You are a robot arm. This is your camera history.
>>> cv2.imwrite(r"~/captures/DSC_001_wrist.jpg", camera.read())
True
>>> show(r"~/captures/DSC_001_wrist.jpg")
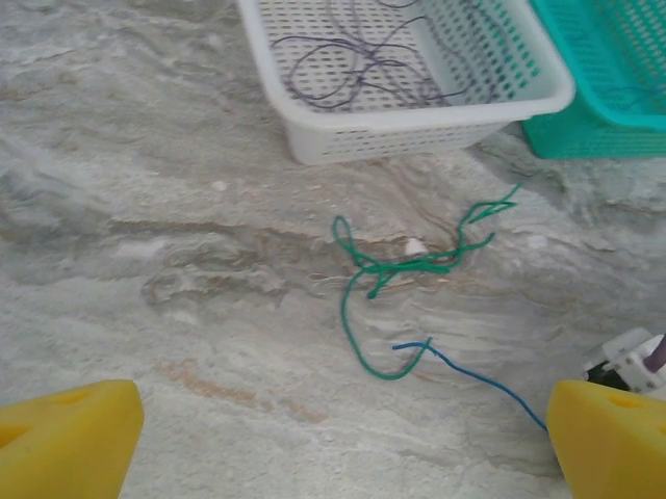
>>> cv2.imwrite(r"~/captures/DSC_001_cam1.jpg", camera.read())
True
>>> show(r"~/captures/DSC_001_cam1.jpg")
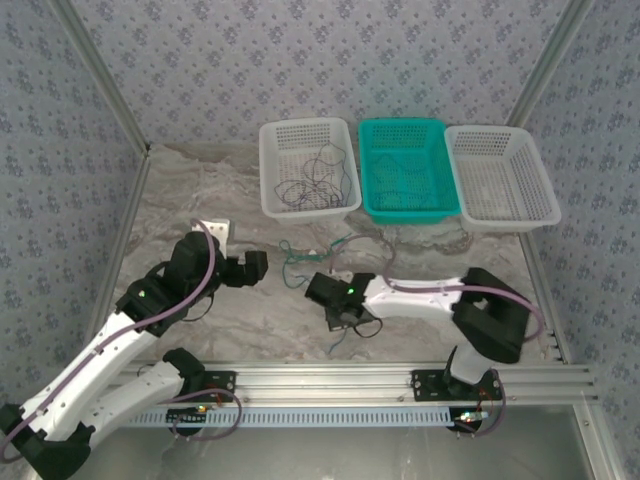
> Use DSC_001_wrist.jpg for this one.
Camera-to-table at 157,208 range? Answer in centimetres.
32.7cm
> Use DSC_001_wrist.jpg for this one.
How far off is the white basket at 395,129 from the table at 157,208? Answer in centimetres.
19.7cm
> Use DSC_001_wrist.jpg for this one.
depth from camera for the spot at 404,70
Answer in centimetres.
44.8cm
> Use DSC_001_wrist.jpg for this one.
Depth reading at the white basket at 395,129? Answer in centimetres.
28.2cm
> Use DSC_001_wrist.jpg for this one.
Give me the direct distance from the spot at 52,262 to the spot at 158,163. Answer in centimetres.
11.1cm
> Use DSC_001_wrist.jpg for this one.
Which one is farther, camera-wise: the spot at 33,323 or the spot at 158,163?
the spot at 158,163
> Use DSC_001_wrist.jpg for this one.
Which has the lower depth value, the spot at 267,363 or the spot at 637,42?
the spot at 267,363
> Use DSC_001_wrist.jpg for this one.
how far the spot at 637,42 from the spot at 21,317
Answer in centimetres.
73.0cm
